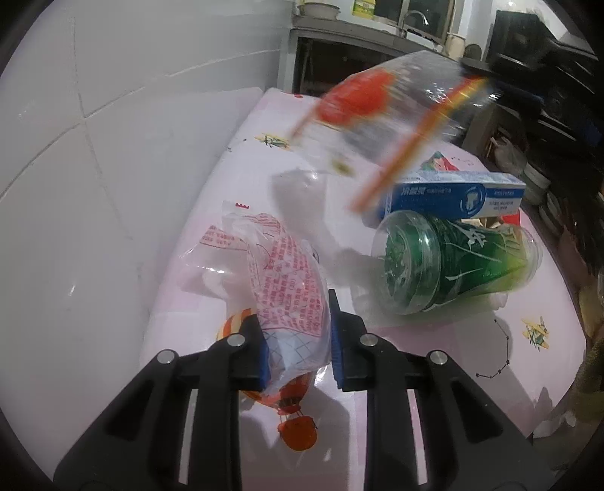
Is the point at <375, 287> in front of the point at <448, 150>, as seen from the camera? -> yes
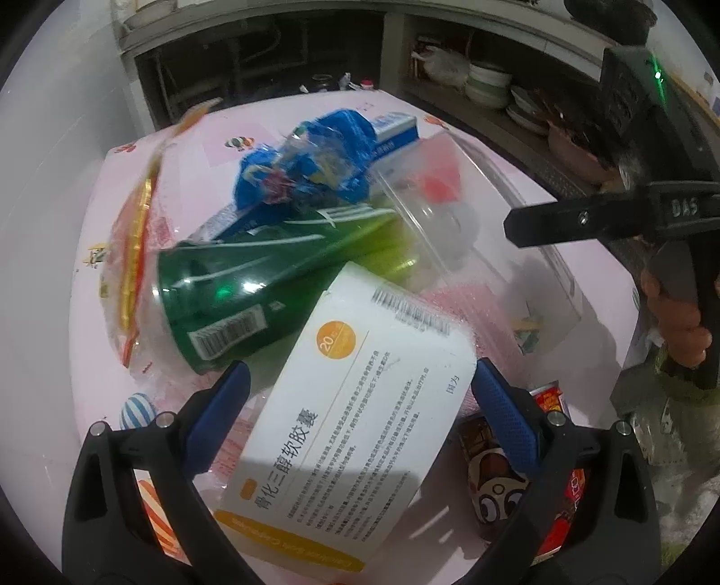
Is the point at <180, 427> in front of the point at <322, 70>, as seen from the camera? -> yes
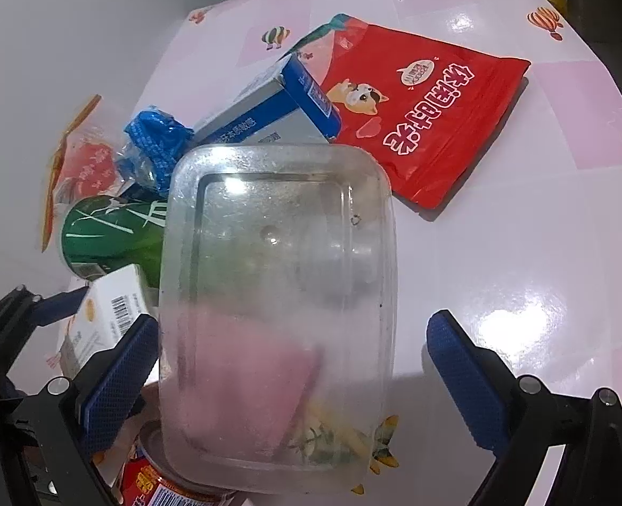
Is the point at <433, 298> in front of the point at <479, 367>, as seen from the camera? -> no
